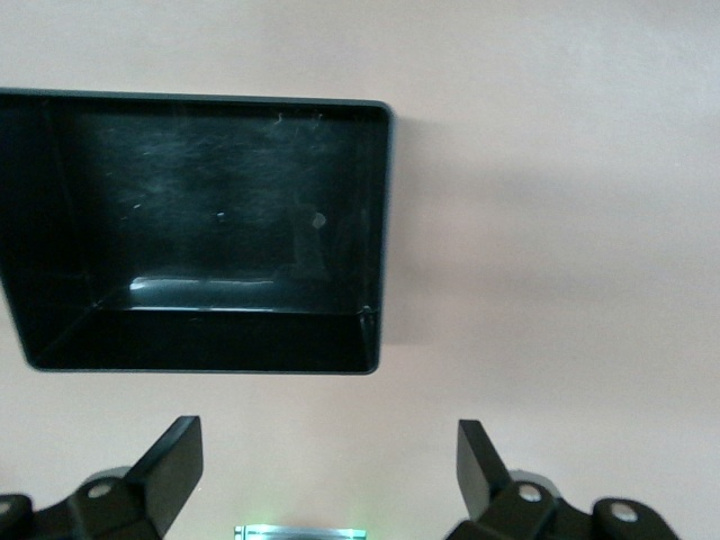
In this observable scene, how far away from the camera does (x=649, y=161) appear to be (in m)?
0.435

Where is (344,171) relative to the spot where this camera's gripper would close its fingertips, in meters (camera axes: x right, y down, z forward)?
(-0.007, -0.157, 0.261)

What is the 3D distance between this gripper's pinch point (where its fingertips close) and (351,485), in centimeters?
47.2

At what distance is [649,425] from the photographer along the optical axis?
560 millimetres

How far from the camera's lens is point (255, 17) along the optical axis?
374 millimetres

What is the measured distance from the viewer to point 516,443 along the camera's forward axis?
56.1cm

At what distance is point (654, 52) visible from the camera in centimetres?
39.8

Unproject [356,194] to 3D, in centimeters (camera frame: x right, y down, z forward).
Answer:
(-0.7, -7.7, 43.4)

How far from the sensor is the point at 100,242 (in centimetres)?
44.2

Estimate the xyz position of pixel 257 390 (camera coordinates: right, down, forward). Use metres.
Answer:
(-0.126, 0.142, 0.517)

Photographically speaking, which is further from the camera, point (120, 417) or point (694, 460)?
point (694, 460)

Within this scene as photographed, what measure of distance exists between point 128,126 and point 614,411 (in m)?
0.639

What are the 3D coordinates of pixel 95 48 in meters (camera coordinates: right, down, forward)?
(-0.235, -0.196, 0.378)

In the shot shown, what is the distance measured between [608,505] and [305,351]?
0.342m

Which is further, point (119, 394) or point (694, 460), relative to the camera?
point (694, 460)

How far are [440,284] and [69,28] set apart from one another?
1.370 feet

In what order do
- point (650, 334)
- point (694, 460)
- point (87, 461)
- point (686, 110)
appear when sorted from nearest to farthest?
point (686, 110), point (650, 334), point (87, 461), point (694, 460)

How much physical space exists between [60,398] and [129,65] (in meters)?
0.388

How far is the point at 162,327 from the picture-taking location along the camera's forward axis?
44.3 centimetres

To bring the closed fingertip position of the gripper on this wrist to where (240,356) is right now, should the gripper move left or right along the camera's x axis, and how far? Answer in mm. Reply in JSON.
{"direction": "left", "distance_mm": 105}

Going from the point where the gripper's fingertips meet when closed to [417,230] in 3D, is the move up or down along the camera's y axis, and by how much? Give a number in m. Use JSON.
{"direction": "up", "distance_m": 0.103}

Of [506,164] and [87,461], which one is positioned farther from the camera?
[87,461]

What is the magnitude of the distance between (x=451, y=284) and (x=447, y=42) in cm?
23.7

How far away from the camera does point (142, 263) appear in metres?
0.453

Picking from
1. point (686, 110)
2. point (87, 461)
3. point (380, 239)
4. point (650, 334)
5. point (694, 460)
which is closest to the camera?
point (380, 239)

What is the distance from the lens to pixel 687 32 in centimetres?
39.3

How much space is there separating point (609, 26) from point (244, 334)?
1.469ft
